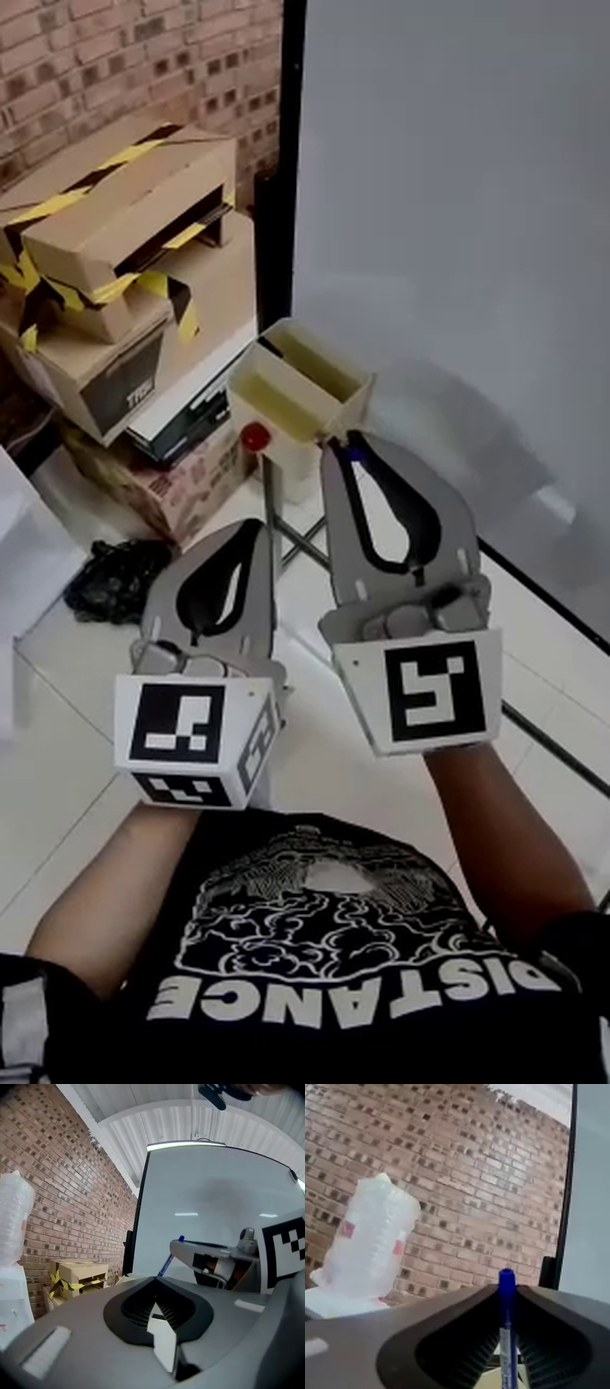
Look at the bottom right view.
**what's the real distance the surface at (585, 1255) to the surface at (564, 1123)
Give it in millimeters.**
1723 millimeters

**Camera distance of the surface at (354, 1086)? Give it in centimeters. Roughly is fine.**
108 centimeters

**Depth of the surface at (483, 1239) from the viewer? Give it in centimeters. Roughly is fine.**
115 centimeters

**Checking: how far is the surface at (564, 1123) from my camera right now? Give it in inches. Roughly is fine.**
55 inches

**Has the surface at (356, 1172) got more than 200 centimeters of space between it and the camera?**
no

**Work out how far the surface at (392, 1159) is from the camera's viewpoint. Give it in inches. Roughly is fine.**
43 inches

